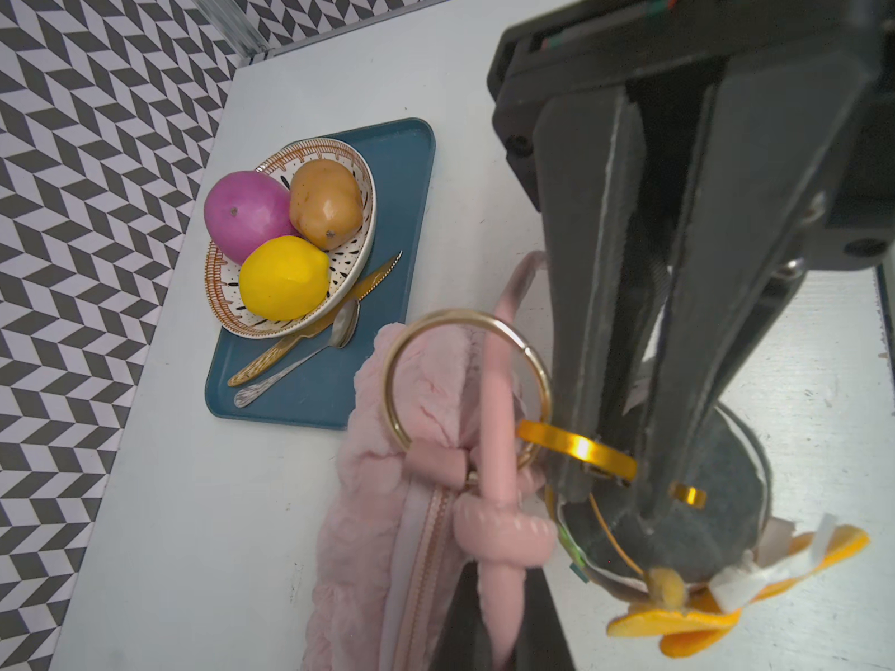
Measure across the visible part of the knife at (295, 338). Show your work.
Actual size ≈ 20.2 cm
Opposite edges: (232, 386), (397, 263)
Size in pixels = √((397 − 232)² + (386 − 263)²) = 206 px
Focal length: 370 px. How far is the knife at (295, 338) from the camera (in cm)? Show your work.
Distance from the camera = focal length × actual size / size in pixels = 370 × 20.2 / 206 = 36.3 cm
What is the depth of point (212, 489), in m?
0.359
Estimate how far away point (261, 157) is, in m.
0.469
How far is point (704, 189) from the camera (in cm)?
6.3
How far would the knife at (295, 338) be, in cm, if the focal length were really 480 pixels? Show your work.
Distance from the camera = focal length × actual size / size in pixels = 480 × 20.2 / 206 = 47.1 cm
